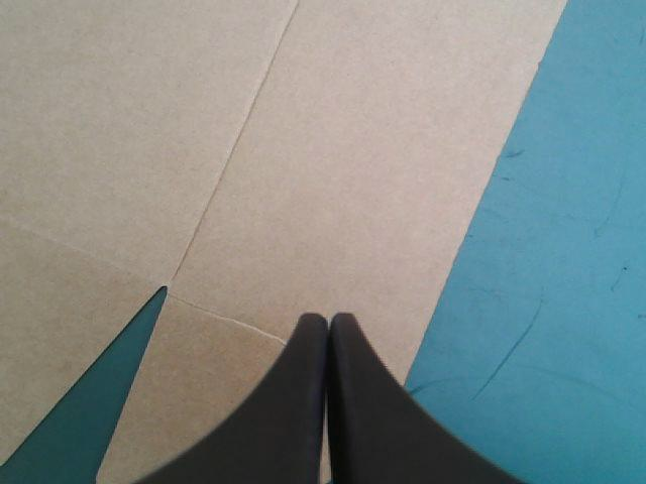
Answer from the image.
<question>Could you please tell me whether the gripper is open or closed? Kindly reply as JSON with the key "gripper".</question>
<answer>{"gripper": "closed"}</answer>
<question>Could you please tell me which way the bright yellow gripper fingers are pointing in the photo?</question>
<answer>Up, but they're black, not yellow.</answer>
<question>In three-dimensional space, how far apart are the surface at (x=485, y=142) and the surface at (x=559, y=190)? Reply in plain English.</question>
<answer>~1.4 in</answer>
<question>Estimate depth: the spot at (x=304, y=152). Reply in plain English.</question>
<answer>I'd estimate 7.8 in.</answer>
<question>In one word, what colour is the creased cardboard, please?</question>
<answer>Brown</answer>
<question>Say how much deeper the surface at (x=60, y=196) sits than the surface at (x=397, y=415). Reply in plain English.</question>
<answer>4.6 in more distance.</answer>
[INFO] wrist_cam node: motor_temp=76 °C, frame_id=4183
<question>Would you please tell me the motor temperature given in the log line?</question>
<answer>The motor temperature in the log line is 76 °C.</answer>
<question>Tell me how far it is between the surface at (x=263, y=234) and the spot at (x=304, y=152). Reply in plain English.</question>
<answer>~1.4 in</answer>
